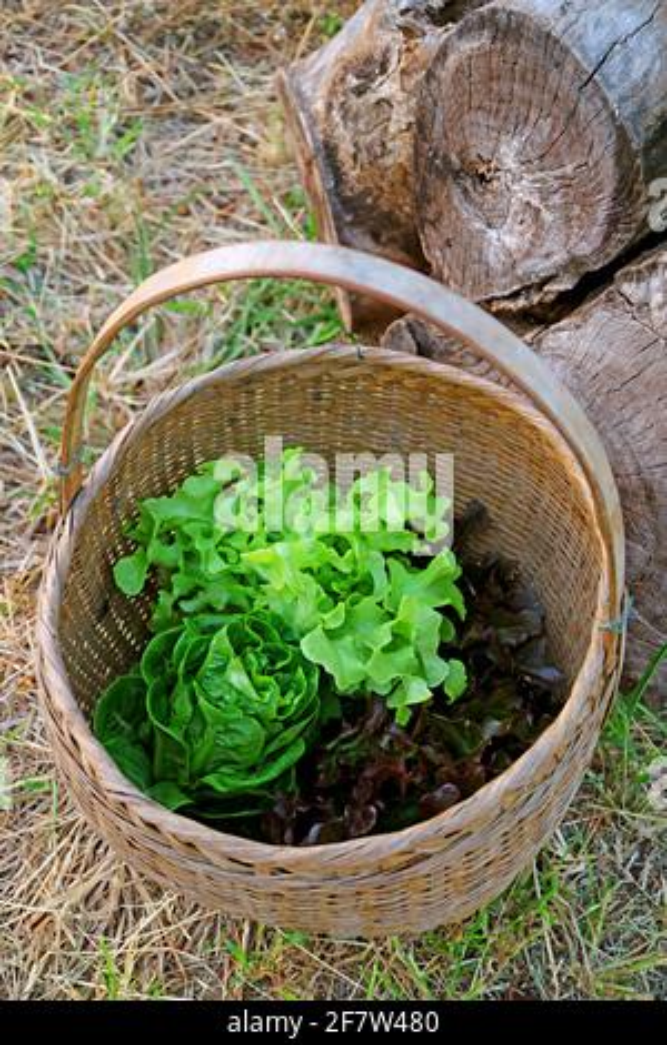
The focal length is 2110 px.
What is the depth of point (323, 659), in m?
1.38
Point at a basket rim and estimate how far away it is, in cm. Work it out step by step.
Location: (299, 852)
Opposite edges: (41, 661), (610, 585)
Size in the image = √((610 - 41)² + (661 - 585)²) = 574 px
Real size ≈ 34.6 cm
Depth = focal length · real size / size in the image = 2110 · 34.6 / 574 = 127.2 cm
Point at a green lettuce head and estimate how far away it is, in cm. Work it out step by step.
Location: (212, 714)
Opposite edges: (118, 765), (307, 661)
Size in the image = √((307 - 118)² + (765 - 661)²) = 216 px
Real size ≈ 14.3 cm
Depth = focal length · real size / size in the image = 2110 · 14.3 / 216 = 139.7 cm
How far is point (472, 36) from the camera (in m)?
1.43
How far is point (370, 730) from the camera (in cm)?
140.4
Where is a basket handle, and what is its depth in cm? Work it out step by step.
Location: (390, 294)
Opposite edges: (132, 294), (599, 436)
Size in the image = √((599 - 132)² + (436 - 294)²) = 488 px
Real size ≈ 28.1 cm
Depth = focal length · real size / size in the image = 2110 · 28.1 / 488 = 121.5 cm
